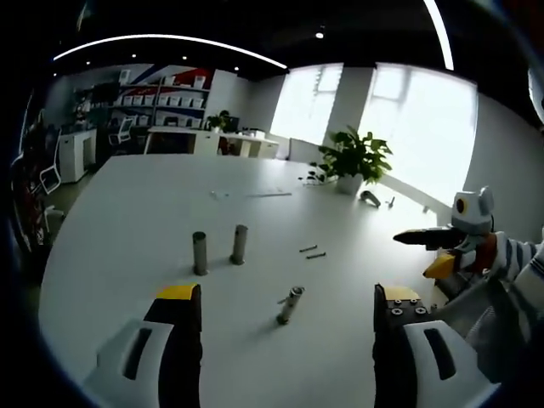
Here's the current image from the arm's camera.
Operator: depth of pixel (149, 139)
No need to be exact.
Robot: 7 ft.
Operator: At which pixel can you see a potted plant, and how far away, in feet?
Robot: (354, 156), 3 ft
